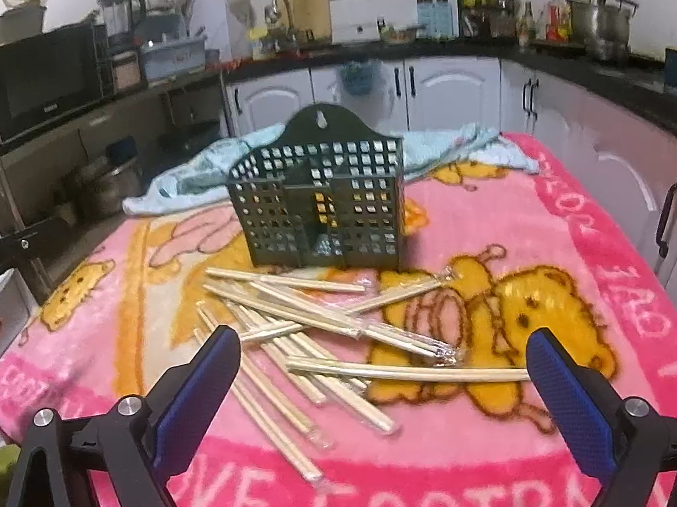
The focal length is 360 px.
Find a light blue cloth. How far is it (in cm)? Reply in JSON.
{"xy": [195, 183], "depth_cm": 59.5}
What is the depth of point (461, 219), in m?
0.441
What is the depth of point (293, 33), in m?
1.688
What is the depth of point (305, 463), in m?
0.188
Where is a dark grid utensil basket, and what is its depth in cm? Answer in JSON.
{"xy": [317, 196], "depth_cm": 35.0}
